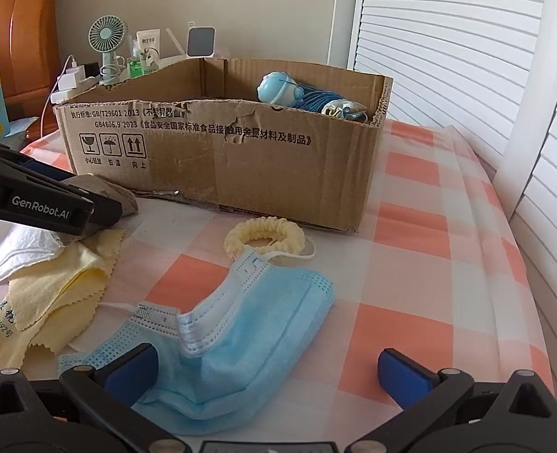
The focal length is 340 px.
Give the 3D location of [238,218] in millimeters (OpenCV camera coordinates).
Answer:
(-27, -6, 235)

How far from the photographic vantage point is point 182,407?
118 mm

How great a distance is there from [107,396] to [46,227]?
0.099 metres

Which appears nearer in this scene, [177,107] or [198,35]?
[177,107]

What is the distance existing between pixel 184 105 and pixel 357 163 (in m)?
0.110

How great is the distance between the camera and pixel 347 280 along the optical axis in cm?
19.4

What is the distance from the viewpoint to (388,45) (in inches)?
26.92

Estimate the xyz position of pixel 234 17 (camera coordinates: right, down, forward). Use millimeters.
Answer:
(-121, -607, 850)

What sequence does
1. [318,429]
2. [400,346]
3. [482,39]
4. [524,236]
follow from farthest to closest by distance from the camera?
1. [482,39]
2. [524,236]
3. [400,346]
4. [318,429]

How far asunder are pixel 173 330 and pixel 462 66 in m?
0.530

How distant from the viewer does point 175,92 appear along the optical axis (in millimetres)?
382

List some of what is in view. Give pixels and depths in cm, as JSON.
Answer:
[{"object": "checked cloth", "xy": [418, 277], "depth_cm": 19.9}, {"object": "blue face mask", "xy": [235, 346], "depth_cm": 13.6}, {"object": "cream scrunchie", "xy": [264, 238], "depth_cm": 21.5}, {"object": "yellow cloth", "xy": [47, 300], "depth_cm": 15.7}, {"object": "white mask", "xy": [10, 250], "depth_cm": 18.1}]

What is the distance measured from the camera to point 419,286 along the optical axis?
193mm

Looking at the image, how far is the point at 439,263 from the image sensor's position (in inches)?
8.30

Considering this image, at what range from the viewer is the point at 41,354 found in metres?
0.136

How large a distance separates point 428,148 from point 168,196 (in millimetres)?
300

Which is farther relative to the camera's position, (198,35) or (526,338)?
(198,35)

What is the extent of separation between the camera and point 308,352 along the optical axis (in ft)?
0.503
